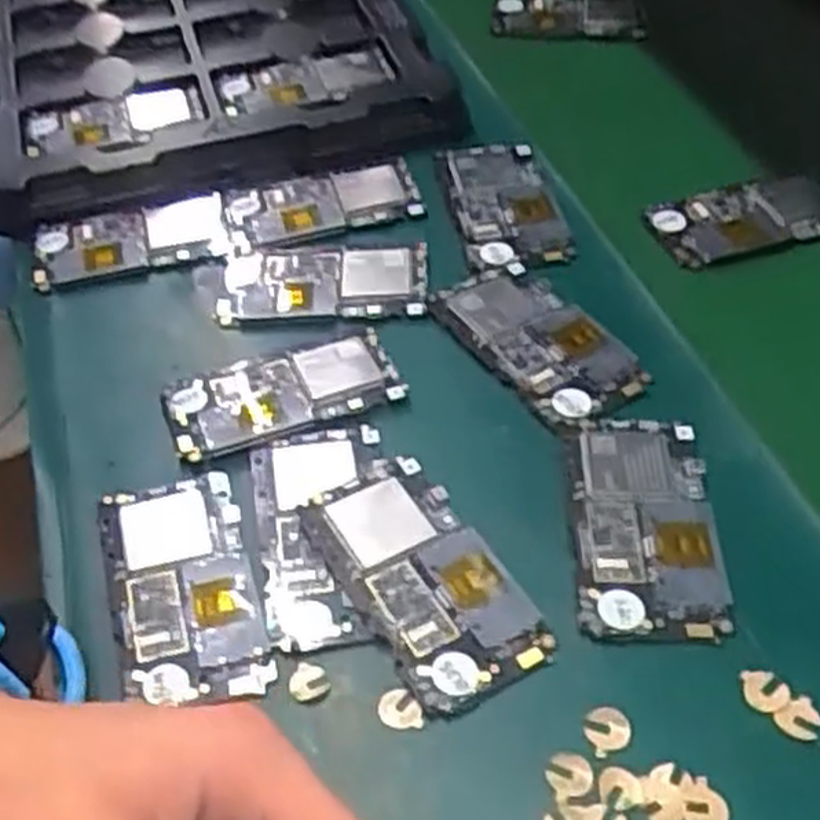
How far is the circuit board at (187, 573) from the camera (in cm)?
49.9
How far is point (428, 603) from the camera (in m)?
0.48
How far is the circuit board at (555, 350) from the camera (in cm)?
59.4
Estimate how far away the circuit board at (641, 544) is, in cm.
49.9
